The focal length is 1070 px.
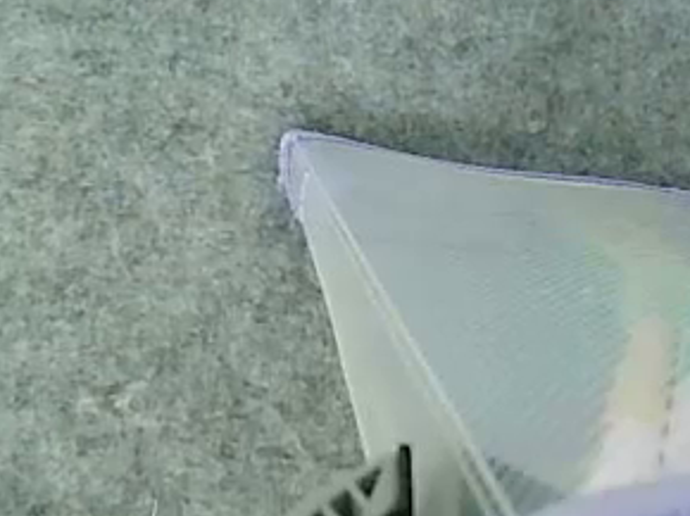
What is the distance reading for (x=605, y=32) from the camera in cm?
30.2

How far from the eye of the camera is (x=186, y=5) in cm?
29.7

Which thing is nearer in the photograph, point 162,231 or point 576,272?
point 576,272

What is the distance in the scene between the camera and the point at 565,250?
0.243 meters

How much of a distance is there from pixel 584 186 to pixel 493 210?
0.043 metres

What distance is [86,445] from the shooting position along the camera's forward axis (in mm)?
277

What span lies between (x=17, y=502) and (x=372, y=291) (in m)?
0.117

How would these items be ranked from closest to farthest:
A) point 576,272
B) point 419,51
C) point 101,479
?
point 576,272 → point 101,479 → point 419,51

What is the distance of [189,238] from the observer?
28.7 cm

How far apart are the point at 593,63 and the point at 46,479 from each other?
7.16 inches

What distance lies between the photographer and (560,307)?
21.8 cm

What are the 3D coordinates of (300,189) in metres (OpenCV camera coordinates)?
(-0.011, -0.017, 0.277)

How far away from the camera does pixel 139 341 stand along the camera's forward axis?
0.282 meters

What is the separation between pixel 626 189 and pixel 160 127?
0.126m

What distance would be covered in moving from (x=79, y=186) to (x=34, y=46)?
3.8 centimetres

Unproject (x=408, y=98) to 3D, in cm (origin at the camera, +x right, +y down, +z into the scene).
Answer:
(1.7, -4.4, 29.6)

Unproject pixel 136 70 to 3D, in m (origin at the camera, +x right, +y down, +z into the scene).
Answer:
(-0.053, -0.049, 0.293)

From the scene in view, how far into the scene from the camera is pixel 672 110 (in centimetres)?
30.0

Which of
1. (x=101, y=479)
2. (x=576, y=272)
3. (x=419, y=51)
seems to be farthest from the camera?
(x=419, y=51)

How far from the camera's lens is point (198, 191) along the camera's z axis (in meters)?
0.289

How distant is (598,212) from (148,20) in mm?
128
